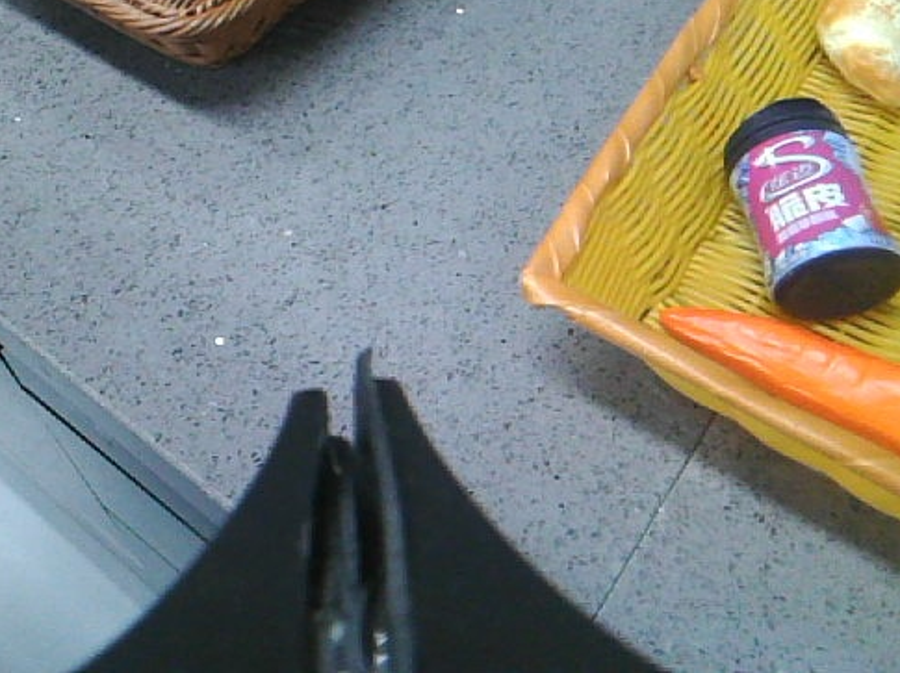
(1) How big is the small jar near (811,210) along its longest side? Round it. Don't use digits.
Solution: Nine centimetres
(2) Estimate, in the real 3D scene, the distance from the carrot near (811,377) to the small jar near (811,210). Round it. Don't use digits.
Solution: Six centimetres
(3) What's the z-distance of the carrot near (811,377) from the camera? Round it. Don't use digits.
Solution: Thirty-two centimetres
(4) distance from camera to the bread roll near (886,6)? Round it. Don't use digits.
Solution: Forty-one centimetres
